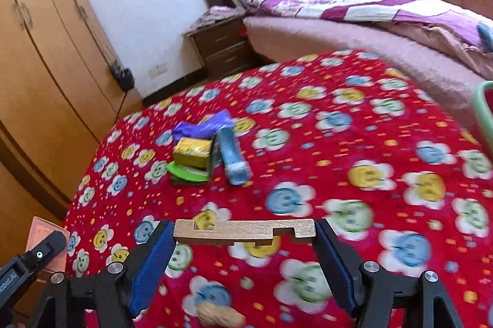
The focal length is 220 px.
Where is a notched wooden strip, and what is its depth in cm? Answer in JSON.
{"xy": [286, 227], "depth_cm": 10.9}
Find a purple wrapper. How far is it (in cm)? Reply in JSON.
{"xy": [201, 128], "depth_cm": 25.9}
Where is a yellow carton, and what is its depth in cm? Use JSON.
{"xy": [193, 152], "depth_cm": 22.7}
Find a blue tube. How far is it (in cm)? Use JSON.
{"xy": [233, 158], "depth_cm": 21.9}
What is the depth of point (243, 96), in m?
0.33
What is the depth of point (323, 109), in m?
0.25
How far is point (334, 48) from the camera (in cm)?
75.5
